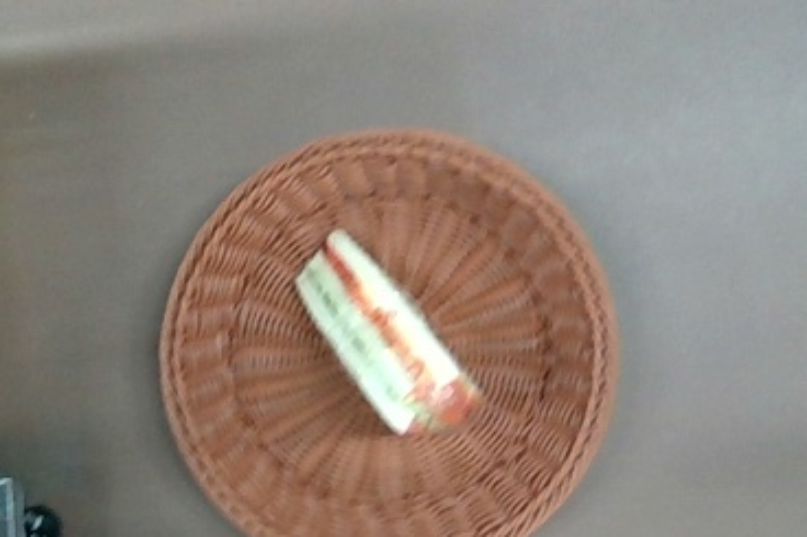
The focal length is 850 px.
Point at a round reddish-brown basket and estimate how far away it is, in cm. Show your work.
Position in the image: (354, 500)
Edges: (161, 355), (617, 355)
Span in pixels = 617 - 161 = 456 px
Real span ≈ 29.5 cm
Depth = focal length * real span / span in pixels = 850 * 29.5 / 456 = 55.0 cm
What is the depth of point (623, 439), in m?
0.61
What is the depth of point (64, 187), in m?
0.59
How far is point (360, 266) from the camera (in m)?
0.54
